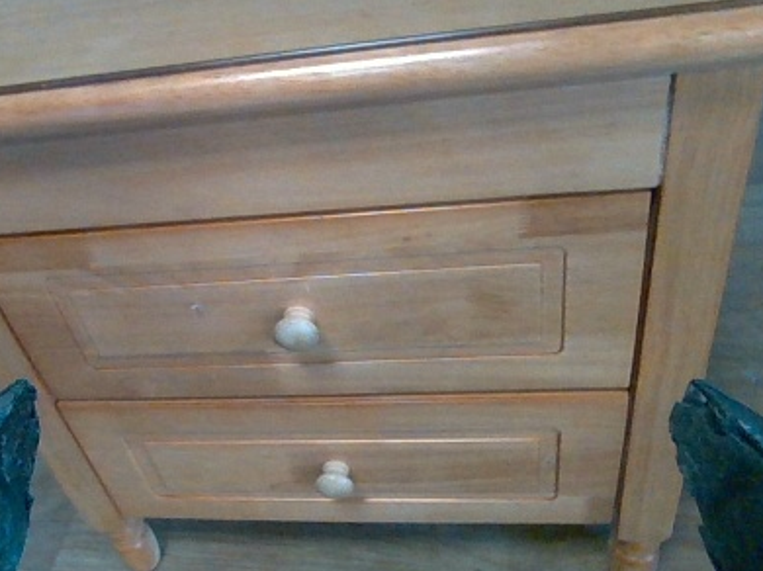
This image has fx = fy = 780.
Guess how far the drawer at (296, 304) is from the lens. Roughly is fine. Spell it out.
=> Eighteen inches
